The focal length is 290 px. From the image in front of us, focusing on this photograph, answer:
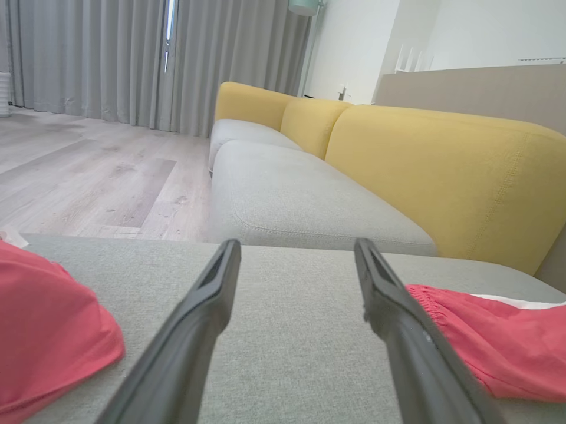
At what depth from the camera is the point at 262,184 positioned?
81.1 cm

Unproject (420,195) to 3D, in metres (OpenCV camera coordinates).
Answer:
(0.437, -0.053, 0.901)

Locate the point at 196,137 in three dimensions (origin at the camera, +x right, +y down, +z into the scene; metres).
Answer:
(-1.004, -0.860, 3.409)

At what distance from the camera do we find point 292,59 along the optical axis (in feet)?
11.239

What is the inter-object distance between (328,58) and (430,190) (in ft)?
7.482

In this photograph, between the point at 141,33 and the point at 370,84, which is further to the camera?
the point at 141,33

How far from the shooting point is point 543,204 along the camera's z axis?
68.5 cm

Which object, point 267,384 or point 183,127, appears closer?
point 267,384

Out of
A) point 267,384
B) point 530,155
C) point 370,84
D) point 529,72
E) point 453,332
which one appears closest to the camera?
point 267,384

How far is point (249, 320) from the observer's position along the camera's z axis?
0.875 ft

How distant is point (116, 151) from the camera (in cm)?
217.1

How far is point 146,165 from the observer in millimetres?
1994

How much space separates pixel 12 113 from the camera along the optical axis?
8.626ft

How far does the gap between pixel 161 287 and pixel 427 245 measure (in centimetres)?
67.4

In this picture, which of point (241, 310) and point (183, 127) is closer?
point (241, 310)

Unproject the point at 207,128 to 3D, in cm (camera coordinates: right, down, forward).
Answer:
(-89.1, -98.8, 347.5)

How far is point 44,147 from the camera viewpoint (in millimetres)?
1904

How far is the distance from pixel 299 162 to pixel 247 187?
473mm

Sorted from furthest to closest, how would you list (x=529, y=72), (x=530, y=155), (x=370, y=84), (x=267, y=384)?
(x=370, y=84) > (x=529, y=72) > (x=530, y=155) > (x=267, y=384)

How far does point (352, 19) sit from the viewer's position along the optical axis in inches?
89.37

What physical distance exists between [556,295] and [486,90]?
90.1cm

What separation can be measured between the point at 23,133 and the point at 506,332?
285.5 centimetres

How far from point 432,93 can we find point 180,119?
2818 mm
